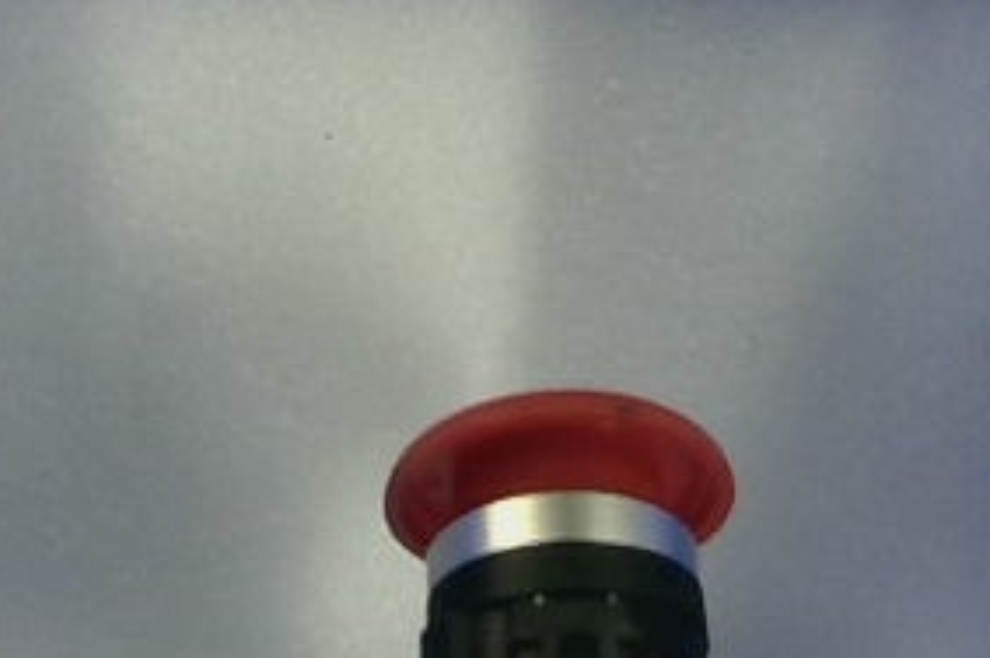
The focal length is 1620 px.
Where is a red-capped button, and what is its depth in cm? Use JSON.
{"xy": [543, 439], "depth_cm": 16.4}
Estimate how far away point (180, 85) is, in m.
0.220
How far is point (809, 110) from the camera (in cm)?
23.2
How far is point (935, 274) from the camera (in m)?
0.235
